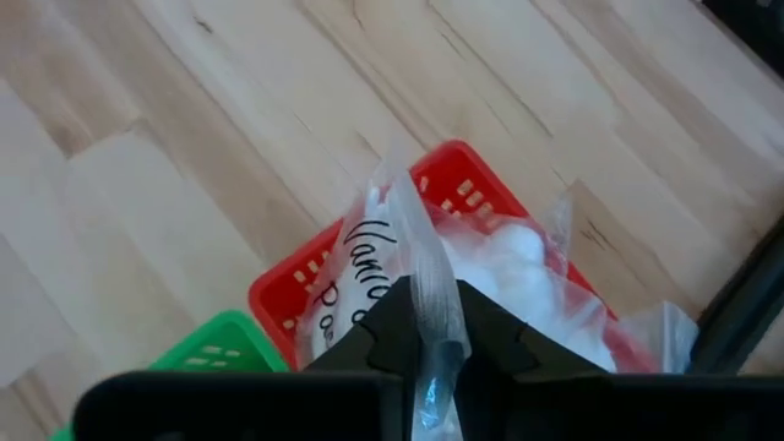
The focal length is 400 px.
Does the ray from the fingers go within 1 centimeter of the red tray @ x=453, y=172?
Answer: Nope.
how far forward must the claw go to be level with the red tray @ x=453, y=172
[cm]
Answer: 7.8 centimeters.
